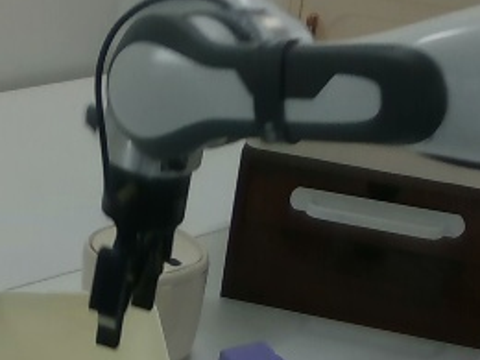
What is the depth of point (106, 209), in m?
0.980
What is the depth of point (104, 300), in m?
0.991
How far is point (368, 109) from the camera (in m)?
0.698
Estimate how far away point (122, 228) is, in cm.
97.2
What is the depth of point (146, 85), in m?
0.778
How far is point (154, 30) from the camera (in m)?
0.781
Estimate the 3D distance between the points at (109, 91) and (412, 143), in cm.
22.4
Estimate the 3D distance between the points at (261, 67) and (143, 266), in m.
0.293
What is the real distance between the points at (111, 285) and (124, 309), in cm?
3.5
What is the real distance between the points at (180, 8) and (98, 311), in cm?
26.1
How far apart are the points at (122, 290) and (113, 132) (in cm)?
13.4
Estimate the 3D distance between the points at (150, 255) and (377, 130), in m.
0.329
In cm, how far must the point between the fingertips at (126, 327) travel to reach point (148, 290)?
4.9
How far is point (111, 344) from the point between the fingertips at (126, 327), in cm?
5.7
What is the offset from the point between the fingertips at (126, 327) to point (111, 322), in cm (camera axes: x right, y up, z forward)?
-1.2, 0.4, -6.4
